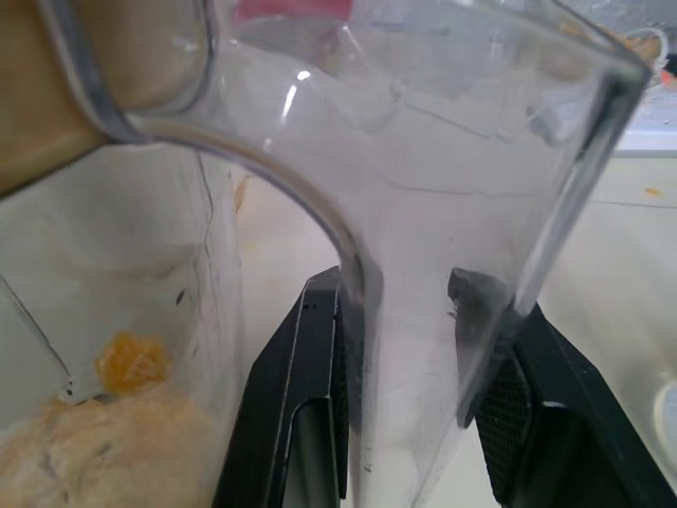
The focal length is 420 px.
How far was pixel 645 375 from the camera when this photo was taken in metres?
0.210

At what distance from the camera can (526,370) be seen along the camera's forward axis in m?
0.063

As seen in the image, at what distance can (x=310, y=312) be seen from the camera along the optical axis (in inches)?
2.83

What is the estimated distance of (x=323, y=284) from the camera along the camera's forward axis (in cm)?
7.7

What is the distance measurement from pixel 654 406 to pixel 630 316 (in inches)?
2.22

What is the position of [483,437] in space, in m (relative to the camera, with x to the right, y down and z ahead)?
(0.027, 0.033, 0.074)

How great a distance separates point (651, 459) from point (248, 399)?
0.185 ft

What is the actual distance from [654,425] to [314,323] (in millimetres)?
204

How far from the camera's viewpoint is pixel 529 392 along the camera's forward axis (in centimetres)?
6.1

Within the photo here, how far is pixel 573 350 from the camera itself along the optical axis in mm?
68

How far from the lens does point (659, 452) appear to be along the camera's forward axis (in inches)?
7.16

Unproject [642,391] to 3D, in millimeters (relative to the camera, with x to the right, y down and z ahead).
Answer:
(151, 67, 204)

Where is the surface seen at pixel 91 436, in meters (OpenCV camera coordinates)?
(-0.075, 0.056, 0.127)

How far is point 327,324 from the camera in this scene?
7.0 centimetres

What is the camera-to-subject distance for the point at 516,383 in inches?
2.52

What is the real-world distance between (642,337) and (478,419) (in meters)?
0.209
